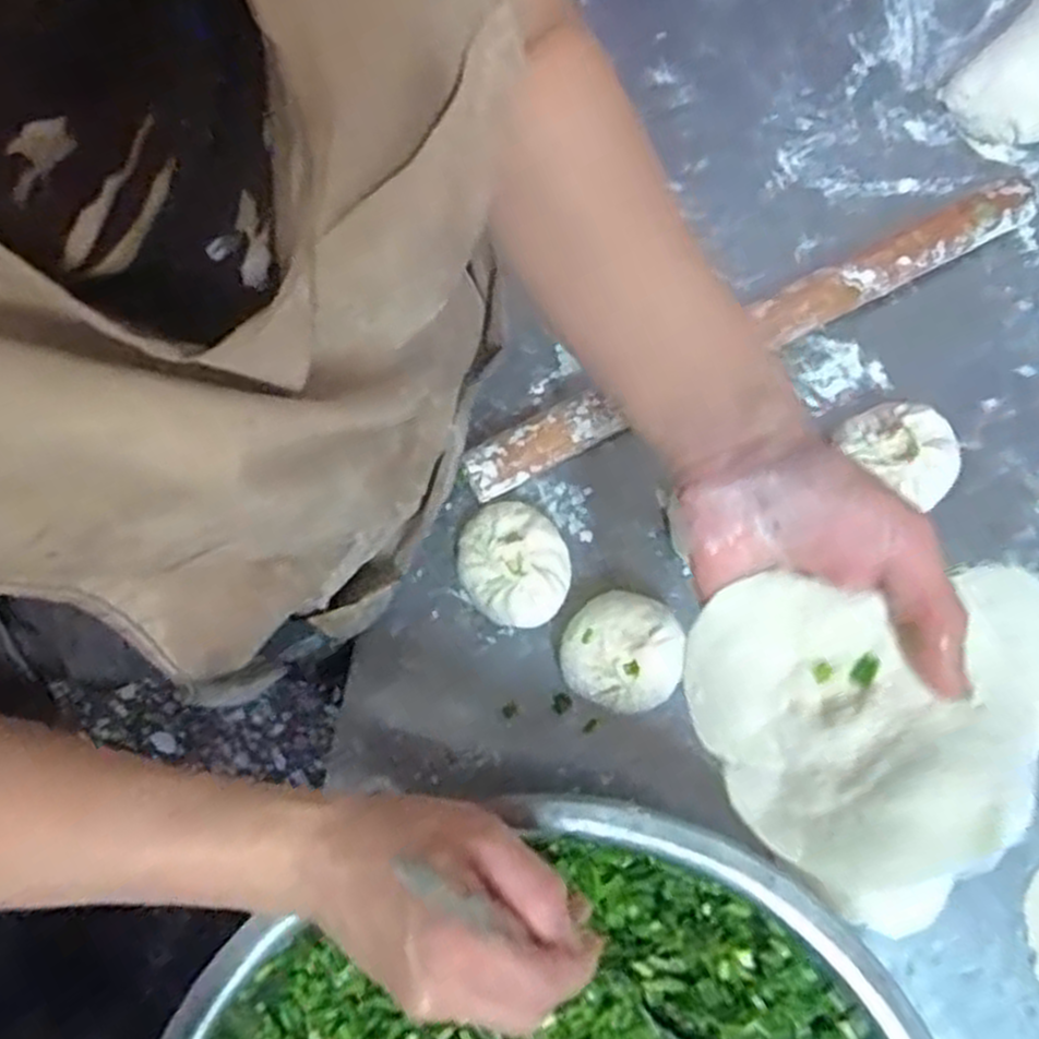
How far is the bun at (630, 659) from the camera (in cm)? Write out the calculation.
Edge pixels: (558, 652), (684, 652)
Real span ~ 7.6 cm
Span in pixels = 684 - 558 = 126 px
Focal length ~ 860 px
Depth = focal length * real span / span in pixels = 860 * 7.6 / 126 = 51.9 cm
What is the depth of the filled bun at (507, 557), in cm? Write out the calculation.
Edge pixels: (514, 499), (514, 628)
Real span ~ 7.9 cm
Span in pixels = 628 - 499 = 129 px
Depth = focal length * real span / span in pixels = 860 * 7.9 / 129 = 52.7 cm
